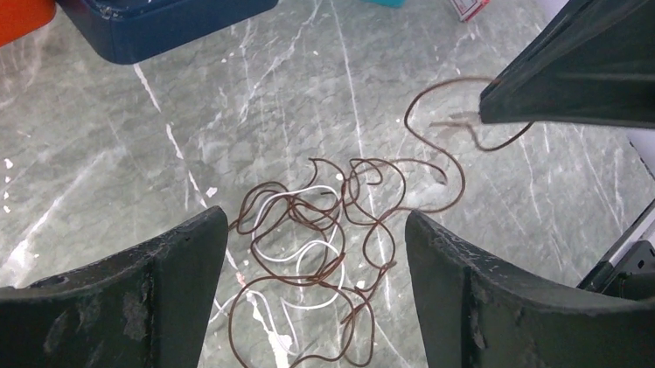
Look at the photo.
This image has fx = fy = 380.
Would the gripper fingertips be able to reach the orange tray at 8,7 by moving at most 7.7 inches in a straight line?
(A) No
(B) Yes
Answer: A
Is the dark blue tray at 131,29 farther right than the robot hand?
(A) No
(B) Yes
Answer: A
